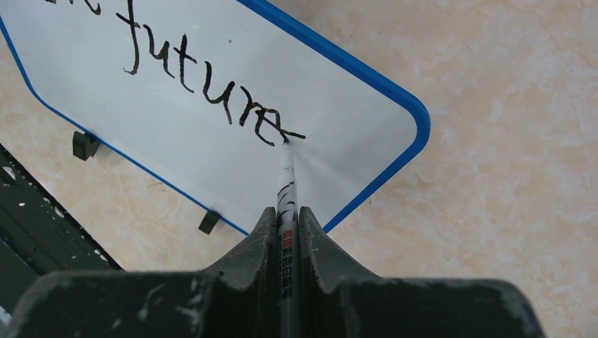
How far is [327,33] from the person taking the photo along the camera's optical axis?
314 millimetres

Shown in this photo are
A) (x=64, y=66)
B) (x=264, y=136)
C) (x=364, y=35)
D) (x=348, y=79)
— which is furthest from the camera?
(x=364, y=35)

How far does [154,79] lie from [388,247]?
271 mm

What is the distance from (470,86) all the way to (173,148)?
300mm

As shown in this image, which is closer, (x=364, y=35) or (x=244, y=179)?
(x=244, y=179)

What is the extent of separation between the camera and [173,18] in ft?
0.53

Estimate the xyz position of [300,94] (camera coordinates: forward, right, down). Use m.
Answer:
(0.159, 0.001, -0.040)

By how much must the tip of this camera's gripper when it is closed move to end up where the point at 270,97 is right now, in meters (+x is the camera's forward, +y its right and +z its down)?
(0.019, -0.012, -0.061)

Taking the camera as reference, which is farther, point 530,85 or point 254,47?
point 530,85

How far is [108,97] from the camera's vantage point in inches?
9.40

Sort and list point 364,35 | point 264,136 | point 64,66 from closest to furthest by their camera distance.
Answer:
point 264,136, point 64,66, point 364,35

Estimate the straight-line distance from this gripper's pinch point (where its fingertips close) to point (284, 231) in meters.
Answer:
0.04

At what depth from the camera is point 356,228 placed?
0.33 meters

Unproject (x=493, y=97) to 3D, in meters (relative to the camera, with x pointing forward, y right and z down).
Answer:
(0.320, 0.206, -0.078)

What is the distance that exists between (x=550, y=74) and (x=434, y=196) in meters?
0.18

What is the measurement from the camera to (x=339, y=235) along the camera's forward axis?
327mm

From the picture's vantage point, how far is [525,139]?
0.32 metres

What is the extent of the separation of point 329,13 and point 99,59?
0.22m

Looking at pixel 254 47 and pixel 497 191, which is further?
pixel 497 191

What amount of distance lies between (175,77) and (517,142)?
0.34 m

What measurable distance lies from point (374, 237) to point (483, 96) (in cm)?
18.9

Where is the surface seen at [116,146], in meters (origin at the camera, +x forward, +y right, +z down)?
(0.289, -0.174, -0.024)

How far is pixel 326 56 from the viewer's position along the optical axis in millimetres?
138

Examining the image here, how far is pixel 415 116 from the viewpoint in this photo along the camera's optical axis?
0.459ft

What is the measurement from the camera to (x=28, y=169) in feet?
1.05

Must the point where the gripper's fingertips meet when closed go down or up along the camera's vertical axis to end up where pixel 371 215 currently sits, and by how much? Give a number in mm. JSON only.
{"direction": "down", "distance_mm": 27}

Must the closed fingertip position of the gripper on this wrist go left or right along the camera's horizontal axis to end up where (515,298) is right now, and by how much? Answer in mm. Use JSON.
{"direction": "right", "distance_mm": 29}
